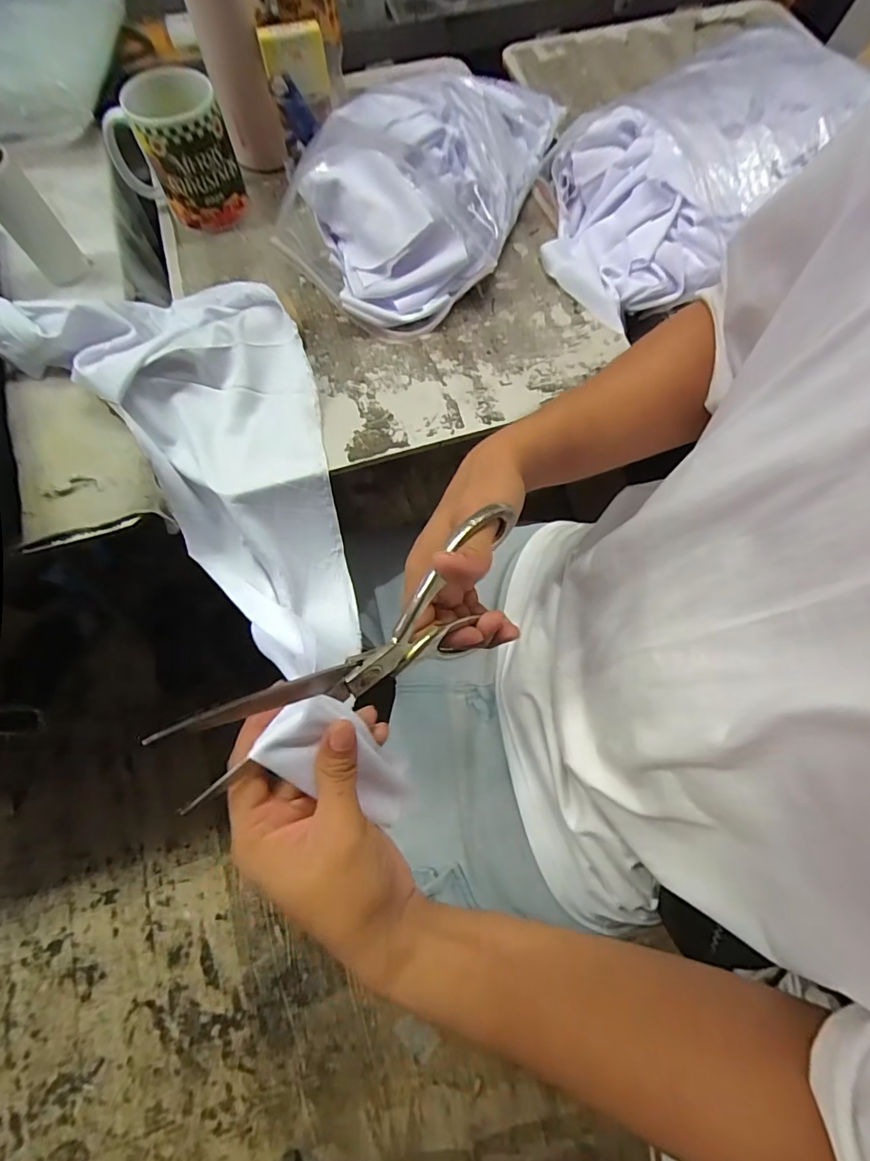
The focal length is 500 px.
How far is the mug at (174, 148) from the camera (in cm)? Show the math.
Endpoints: (149, 69), (204, 231)
Real size ≈ 16.8 cm
Size in the image = √((204 - 149)² + (231 - 69)²) = 171 px
Depth = focal length · real size / size in the image = 500 · 16.8 / 171 = 49.1 cm
